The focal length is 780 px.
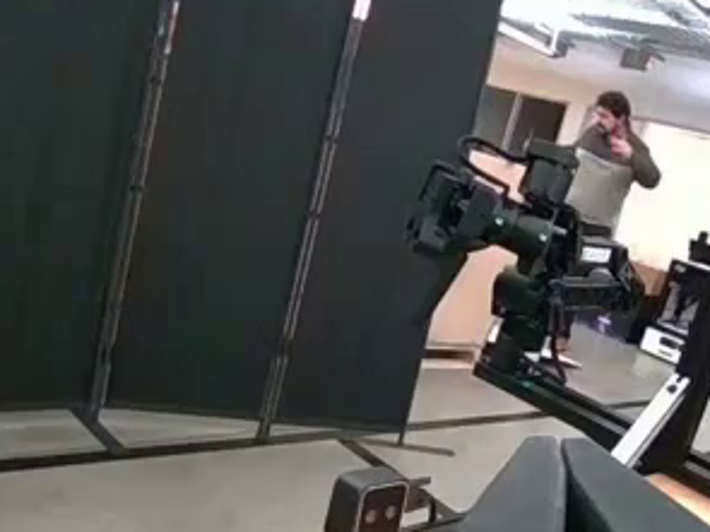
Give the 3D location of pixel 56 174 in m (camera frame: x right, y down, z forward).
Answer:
(-0.811, -0.246, 2.348)

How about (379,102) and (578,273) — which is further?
(379,102)

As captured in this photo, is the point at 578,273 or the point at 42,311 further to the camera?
the point at 42,311

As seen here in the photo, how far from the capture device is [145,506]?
2176mm

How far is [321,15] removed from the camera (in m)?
2.581

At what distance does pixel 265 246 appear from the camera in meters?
2.710

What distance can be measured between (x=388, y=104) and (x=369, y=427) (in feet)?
3.988

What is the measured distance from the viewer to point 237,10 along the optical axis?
247.1 cm

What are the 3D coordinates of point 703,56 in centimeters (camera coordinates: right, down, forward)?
(229.8, -138.6, 496.8)

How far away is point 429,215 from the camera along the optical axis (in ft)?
2.916

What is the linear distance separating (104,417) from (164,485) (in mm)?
435

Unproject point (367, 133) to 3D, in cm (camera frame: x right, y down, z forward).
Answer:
(5.5, -44.9, 275.6)

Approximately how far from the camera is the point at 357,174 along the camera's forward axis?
9.120 ft

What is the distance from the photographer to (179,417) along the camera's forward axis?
9.084 feet

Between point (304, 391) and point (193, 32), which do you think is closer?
point (193, 32)

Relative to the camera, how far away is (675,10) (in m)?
4.937

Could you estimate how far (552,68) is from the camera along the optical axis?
5286 mm

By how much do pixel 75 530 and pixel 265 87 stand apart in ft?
4.581

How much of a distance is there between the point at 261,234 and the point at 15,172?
73.3 cm

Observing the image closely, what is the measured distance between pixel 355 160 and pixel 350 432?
3.386 feet

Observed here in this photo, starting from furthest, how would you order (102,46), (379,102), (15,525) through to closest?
1. (379,102)
2. (102,46)
3. (15,525)

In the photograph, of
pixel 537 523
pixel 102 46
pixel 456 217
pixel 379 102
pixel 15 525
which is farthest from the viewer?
pixel 379 102

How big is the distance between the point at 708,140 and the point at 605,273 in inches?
176.42
